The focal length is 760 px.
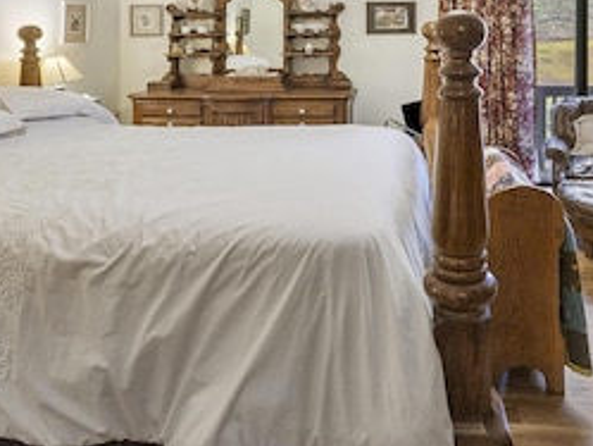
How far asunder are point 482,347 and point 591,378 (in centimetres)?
121

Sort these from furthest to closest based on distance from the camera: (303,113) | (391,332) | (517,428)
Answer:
(303,113) → (517,428) → (391,332)

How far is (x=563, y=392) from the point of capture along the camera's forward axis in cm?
259

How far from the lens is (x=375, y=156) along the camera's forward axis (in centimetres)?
276

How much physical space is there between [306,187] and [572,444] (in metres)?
1.13

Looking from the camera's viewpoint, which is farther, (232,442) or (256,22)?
(256,22)

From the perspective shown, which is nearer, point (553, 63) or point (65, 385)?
point (65, 385)

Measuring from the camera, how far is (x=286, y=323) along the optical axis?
1.71 meters

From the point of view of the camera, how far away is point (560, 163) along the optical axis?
4.83 m

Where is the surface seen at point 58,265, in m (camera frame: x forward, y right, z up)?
(1.87, -0.56, -0.10)

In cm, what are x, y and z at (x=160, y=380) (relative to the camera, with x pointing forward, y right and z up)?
(182, -31, -36)

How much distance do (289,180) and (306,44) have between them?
153 inches

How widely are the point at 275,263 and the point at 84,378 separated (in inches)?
21.2

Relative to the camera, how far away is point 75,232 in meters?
1.91

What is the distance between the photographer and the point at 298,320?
1.71 meters

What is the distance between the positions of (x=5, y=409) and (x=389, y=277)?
996 millimetres

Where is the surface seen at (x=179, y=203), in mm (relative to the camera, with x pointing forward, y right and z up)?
(1982, -291, 52)

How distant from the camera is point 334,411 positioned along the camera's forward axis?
5.57 ft

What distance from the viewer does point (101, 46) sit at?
6.02 m

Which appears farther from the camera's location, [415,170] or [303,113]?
[303,113]

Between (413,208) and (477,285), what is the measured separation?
1.89 feet

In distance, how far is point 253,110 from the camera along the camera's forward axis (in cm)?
566

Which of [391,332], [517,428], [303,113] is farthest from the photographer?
[303,113]
